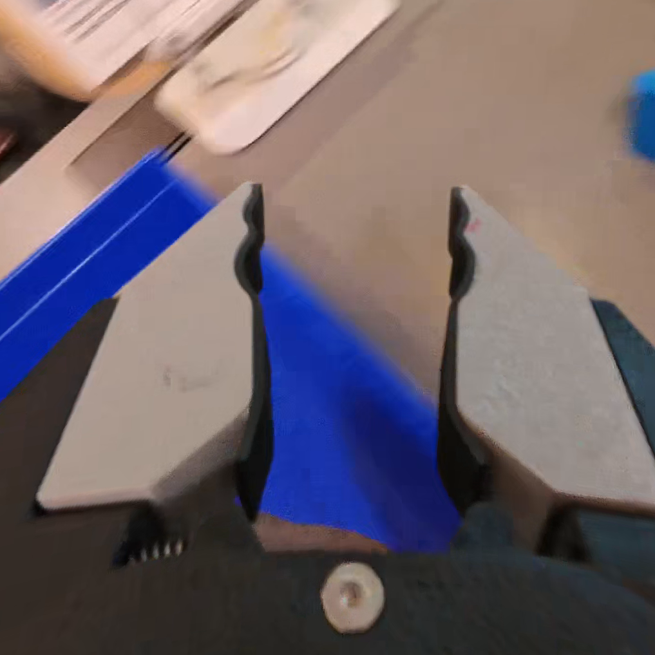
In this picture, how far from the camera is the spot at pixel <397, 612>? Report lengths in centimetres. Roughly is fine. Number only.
5
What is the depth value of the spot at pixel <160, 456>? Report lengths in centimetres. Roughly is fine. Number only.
7
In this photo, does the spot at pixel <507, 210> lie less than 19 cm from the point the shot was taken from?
No
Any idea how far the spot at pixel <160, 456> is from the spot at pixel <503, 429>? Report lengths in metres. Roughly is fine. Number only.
0.05
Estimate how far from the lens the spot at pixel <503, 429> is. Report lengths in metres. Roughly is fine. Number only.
0.07
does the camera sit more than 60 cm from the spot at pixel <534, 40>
No
